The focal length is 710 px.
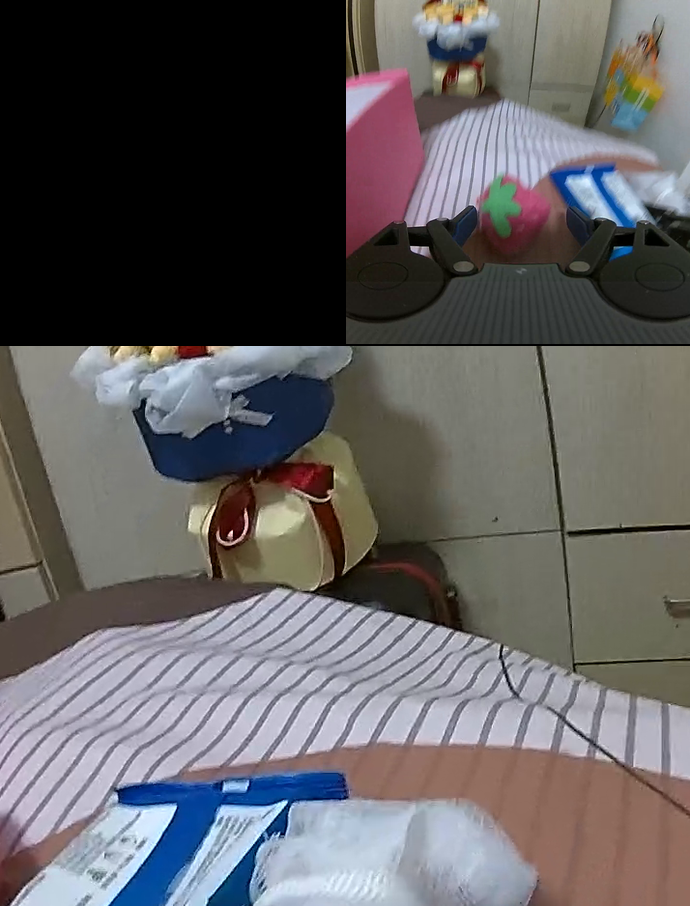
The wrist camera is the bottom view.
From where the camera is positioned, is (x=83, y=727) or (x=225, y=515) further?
(x=225, y=515)

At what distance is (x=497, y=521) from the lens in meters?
0.902

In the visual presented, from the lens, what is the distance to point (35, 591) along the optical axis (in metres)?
1.259

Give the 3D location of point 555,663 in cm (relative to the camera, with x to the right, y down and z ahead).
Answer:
(28.8, 4.6, 96.4)

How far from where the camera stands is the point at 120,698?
0.321 metres

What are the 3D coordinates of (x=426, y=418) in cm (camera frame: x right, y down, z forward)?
(9.8, -26.0, 86.7)

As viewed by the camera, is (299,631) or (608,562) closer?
(299,631)

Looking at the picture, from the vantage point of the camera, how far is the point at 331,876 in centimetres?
11.3

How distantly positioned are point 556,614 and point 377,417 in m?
0.348

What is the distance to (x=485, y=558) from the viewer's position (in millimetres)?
926

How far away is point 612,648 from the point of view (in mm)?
937

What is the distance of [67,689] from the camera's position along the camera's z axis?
332 millimetres

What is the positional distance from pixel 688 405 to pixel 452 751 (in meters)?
0.726

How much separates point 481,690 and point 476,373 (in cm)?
62.2

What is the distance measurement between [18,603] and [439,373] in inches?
35.20

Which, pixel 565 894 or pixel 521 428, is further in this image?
pixel 521 428

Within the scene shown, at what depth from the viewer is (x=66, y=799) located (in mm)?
250

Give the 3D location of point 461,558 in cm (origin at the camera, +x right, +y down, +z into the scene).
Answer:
(15.1, -9.0, 93.5)

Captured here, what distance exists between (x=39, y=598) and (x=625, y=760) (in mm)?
1241

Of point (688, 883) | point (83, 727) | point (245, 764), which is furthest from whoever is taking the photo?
point (83, 727)

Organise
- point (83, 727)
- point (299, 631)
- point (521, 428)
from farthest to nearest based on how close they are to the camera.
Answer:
point (521, 428)
point (299, 631)
point (83, 727)

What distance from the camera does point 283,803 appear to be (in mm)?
200

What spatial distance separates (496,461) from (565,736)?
685 millimetres
